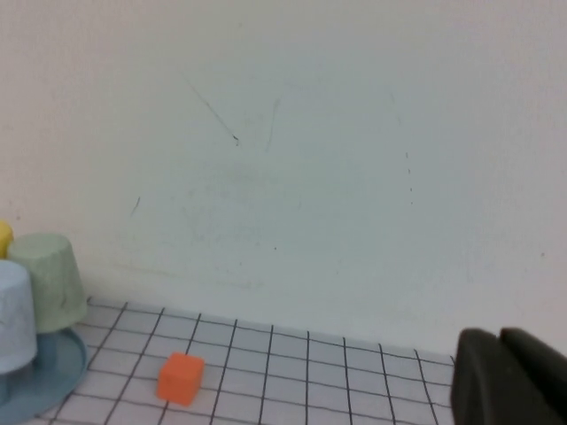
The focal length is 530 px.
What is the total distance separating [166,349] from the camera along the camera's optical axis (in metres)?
0.598

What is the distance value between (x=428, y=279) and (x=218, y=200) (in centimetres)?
26.4

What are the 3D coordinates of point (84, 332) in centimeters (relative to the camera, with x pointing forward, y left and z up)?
(60.2, 21.4, -12.8)

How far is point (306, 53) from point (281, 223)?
0.190 meters

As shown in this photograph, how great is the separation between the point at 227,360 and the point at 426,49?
0.389m

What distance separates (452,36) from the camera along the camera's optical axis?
52.2cm

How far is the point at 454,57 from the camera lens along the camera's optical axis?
1.740 ft

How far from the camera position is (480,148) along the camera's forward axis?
0.565 m

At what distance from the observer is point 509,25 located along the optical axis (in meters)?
0.515

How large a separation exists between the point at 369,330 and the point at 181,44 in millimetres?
402

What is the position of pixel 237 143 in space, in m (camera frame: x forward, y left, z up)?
(0.580, 0.042, 0.081)

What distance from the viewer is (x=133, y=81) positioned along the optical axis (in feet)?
1.842

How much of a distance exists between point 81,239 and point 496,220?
0.478 meters

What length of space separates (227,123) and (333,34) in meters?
0.141

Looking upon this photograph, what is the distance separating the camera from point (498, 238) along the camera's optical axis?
1.991ft

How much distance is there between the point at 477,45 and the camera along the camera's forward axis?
0.524m

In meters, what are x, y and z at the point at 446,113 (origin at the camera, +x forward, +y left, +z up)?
(0.553, -0.175, 0.108)

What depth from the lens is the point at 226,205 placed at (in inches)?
24.07
